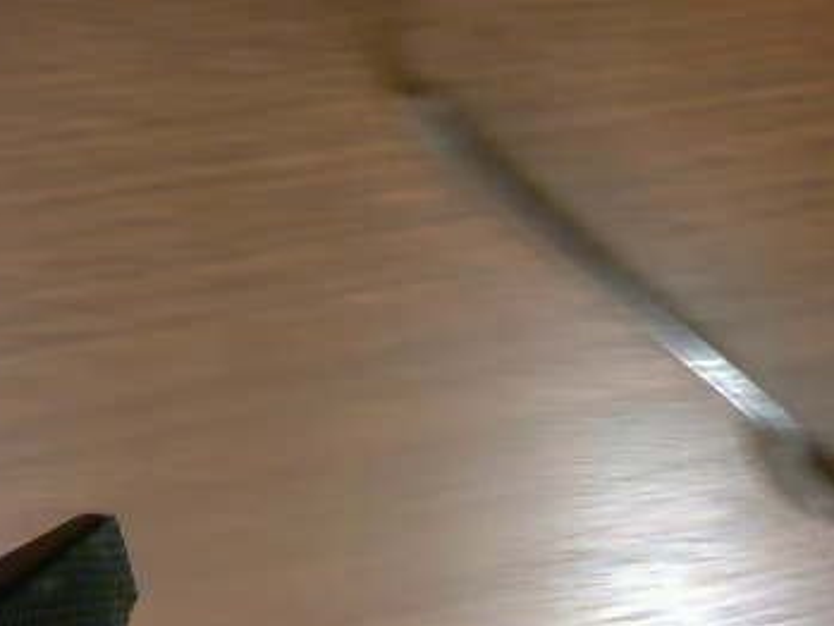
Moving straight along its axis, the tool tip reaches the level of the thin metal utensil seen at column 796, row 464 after 0.090 m.
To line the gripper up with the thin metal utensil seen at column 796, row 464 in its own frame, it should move 0.079 m to the right and 0.057 m down.
